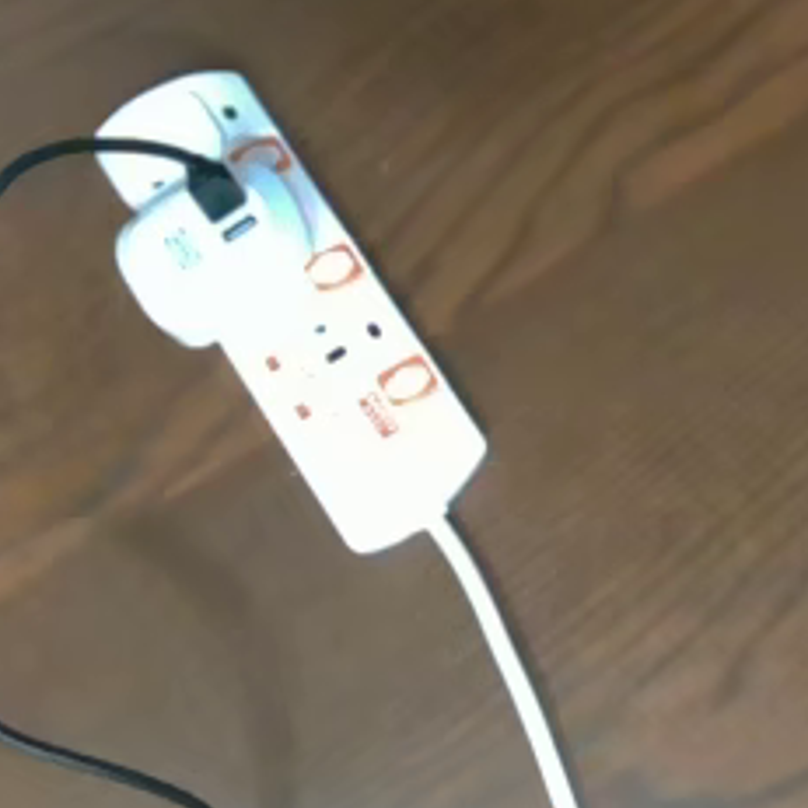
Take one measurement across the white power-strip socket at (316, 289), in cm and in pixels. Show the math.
Actual size ≈ 6.5 cm
Opposite edges: (225, 349), (366, 258)
Size in the image = √((366 − 225)² + (349 − 258)²) = 168 px
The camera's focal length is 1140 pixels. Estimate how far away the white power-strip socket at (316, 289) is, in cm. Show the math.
Depth = focal length × actual size ÷ size in the image = 1140 × 6.5 ÷ 168 = 44.1 cm
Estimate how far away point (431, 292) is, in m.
0.460
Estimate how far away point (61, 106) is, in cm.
48.9
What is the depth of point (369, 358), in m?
0.433
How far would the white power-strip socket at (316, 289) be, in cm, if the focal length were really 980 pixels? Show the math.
Depth = focal length × actual size ÷ size in the image = 980 × 6.5 ÷ 168 = 37.9 cm
